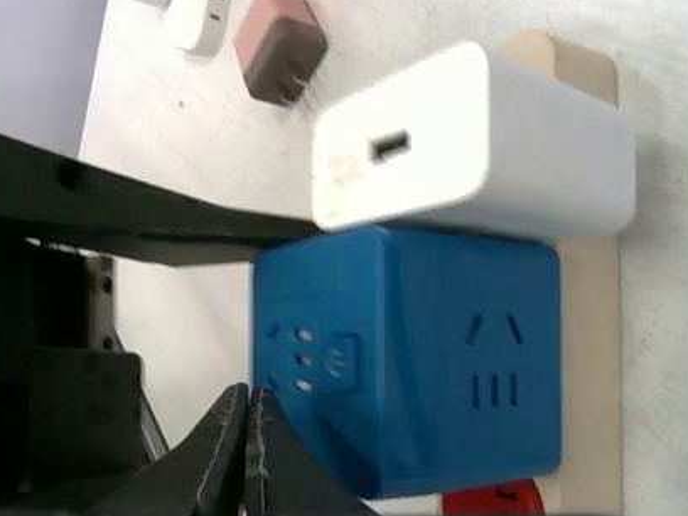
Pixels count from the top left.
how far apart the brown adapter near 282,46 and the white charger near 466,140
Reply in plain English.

The distance from the brown adapter near 282,46 to the white charger near 466,140 is 214 millimeters.

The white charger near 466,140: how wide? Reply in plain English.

The real-world width of the white charger near 466,140 is close to 37 millimeters.

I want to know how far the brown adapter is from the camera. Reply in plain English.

The camera's distance to the brown adapter comes out to 316 millimeters.

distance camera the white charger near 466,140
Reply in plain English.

The z-distance from the camera to the white charger near 466,140 is 129 millimeters.

